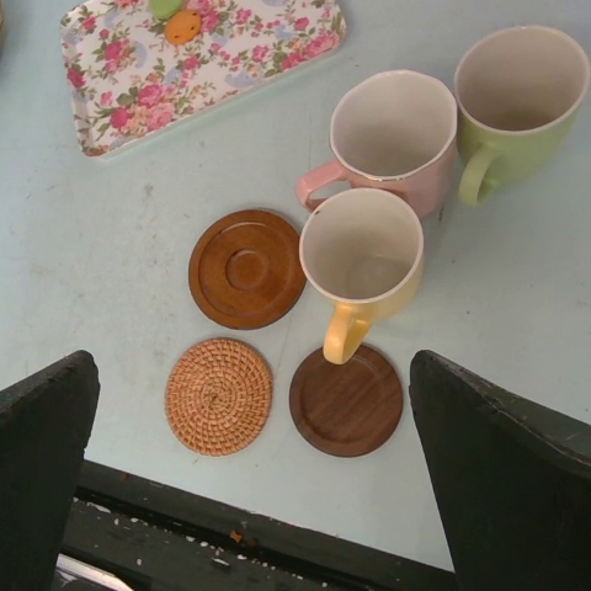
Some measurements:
The direction the green mug located at column 522, row 73 must move sideways to be horizontally centred in the image is left.
Looking at the image, the smooth brown coaster located at column 246, row 277 is positioned relative to the woven coaster located at column 221, row 384 in this vertical direction: up.
Horizontally, the gripper falls on this side of the woven coaster located at column 221, row 384 in the photo: right
The pink mug located at column 392, row 132, compared to the smooth brown coaster located at column 246, row 277, appears on the right side in the image.
The yellow mug located at column 362, row 230, as compared with the smooth brown coaster located at column 246, row 277, is found further to the right in the image.
The green mug located at column 522, row 73 is the target; the vertical direction the yellow mug located at column 362, row 230 needs to travel in the image is up.
